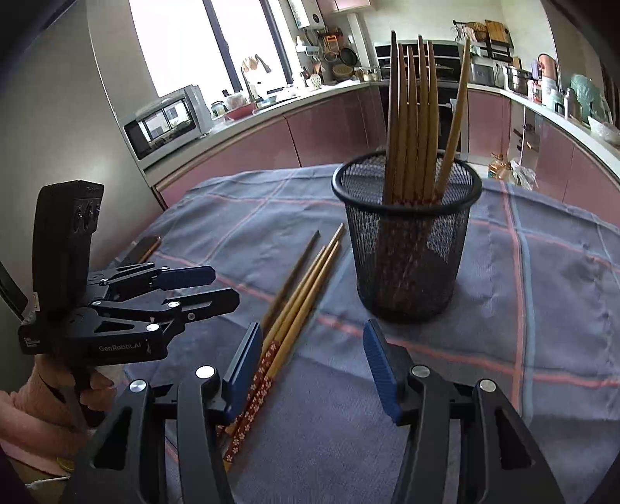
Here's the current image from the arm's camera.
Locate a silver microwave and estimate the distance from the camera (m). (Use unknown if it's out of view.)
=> x=167, y=120, 0.66 metres
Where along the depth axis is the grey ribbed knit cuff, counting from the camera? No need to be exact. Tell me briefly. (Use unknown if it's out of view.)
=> unknown
